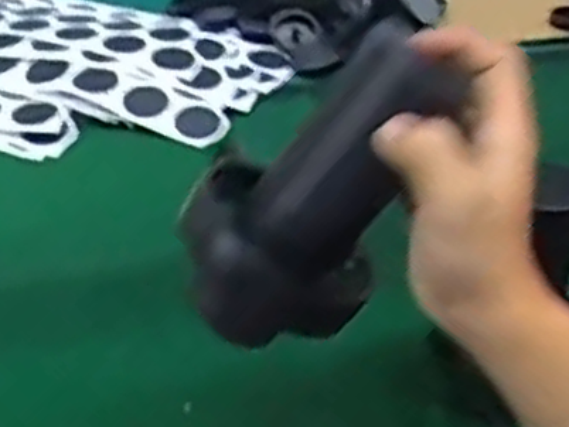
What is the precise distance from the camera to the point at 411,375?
2.045 feet

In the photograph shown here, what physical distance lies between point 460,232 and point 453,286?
2.9 centimetres

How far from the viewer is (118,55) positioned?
1.008 meters

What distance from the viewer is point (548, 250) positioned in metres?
0.566

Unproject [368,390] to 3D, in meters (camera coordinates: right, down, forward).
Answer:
(0.054, 0.115, 0.631)

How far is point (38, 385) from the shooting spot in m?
0.637

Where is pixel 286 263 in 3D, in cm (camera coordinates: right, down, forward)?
(0.1, 2.3, 44.8)

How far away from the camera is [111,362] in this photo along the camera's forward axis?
644 millimetres

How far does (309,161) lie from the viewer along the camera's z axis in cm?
43.0

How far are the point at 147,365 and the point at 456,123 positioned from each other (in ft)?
1.048

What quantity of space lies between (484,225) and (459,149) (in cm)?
3.3

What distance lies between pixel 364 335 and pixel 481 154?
0.243 meters

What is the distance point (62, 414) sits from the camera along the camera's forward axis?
2.058ft

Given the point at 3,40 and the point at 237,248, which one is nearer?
the point at 237,248

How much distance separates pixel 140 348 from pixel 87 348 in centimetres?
3.7

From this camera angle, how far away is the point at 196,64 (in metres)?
1.032

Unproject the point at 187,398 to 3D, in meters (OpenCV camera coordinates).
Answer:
(-0.064, 0.122, 0.638)

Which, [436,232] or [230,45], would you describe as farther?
[230,45]

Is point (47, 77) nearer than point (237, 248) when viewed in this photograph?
No

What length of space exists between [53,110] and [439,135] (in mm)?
619

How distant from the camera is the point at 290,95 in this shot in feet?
3.411
